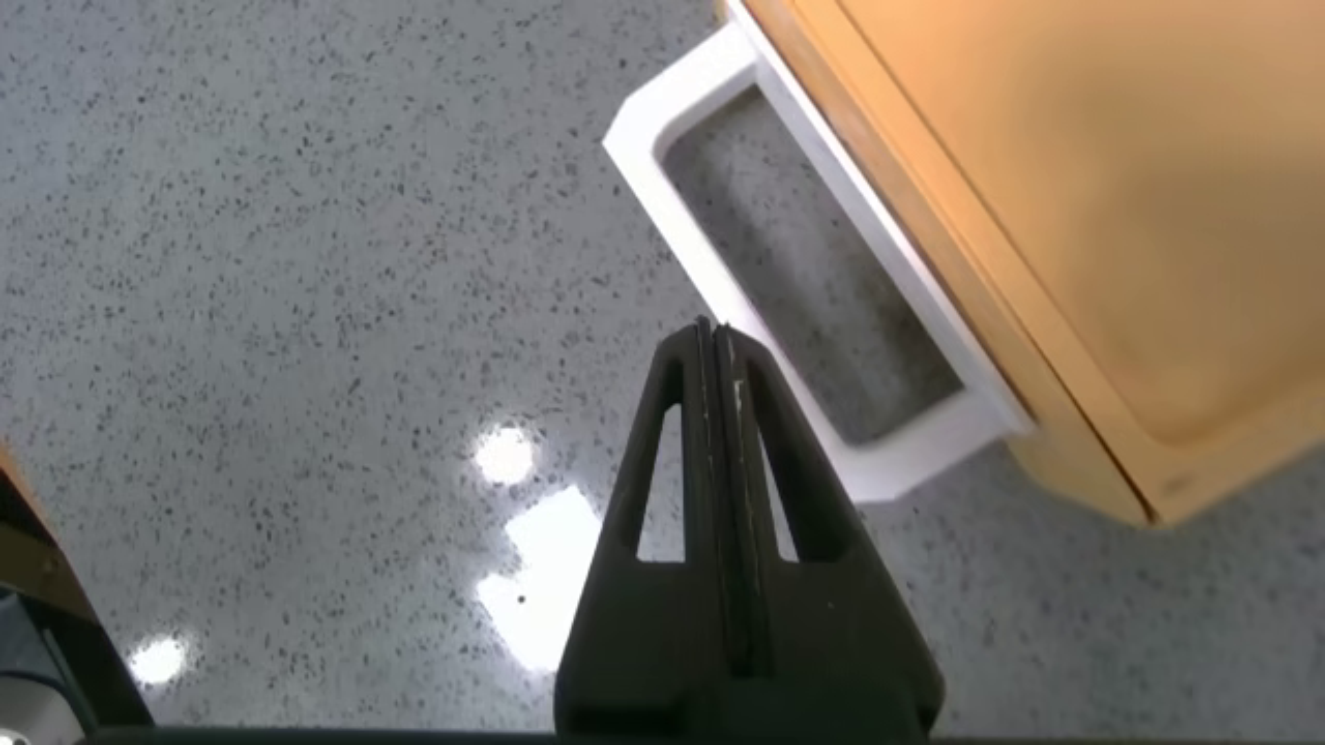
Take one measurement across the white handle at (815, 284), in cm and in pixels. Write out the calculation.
Real size ≈ 14.4 cm
Opposite edges: (665, 70), (945, 469)
Size in the image = √((945 − 665)² + (469 − 70)²) = 487 px
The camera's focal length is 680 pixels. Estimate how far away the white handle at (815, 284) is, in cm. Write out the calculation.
Distance = focal length × real size ÷ size in the image = 680 × 14.4 ÷ 487 = 20.1 cm
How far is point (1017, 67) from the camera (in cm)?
15.9
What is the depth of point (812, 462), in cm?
9.0
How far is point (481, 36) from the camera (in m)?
0.26
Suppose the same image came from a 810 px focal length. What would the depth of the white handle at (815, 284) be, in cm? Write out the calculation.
Distance = focal length × real size ÷ size in the image = 810 × 14.4 ÷ 487 = 24.0 cm
